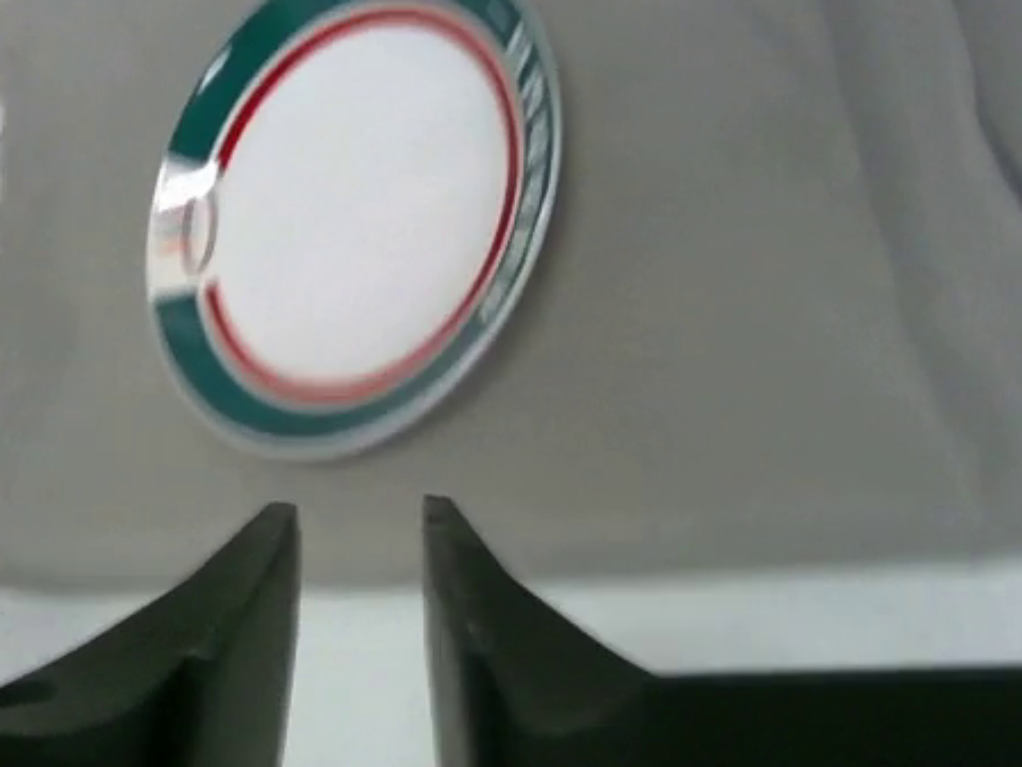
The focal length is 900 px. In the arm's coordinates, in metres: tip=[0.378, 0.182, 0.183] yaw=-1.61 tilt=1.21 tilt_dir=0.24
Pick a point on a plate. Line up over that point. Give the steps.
Plate: pixel (358, 174)
Spot straight below the gripper: (671, 563)
Error right in the image ≈ -0.105 m
Error up in the image ≈ 0.153 m
Image right, in the arm's axes = (cos(yaw), sin(yaw)) = (cos(-1.61), sin(-1.61)) = (-0.039, -0.999)
Image up, in the arm's axes = (-sin(yaw), cos(yaw)) = (0.999, -0.039)
Move = error right · image right + error up · image up = -0.105 · (-0.039, -0.999) + 0.153 · (0.999, -0.039) = (0.157, 0.099) m
New position = tip + move = (0.378, 0.182) + (0.157, 0.099) = (0.535, 0.281) m
Length of the move = √(0.157² + 0.099²) = 0.186 m
Lined up before moving (within 0.02 m)? 0.186 ≥ 0.02, so no
